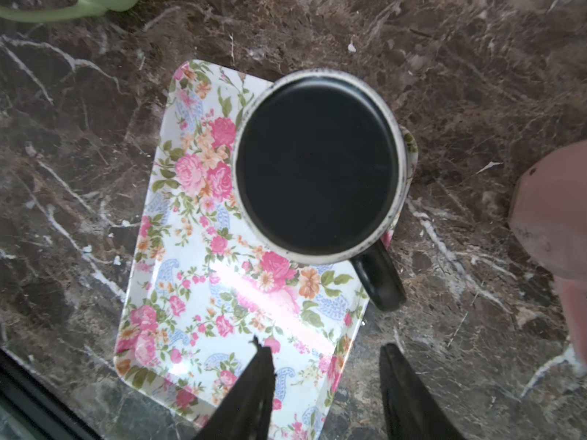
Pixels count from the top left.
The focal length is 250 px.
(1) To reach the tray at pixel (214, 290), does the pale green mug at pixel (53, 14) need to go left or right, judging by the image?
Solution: right
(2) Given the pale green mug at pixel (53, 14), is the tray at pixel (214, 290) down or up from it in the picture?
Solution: down
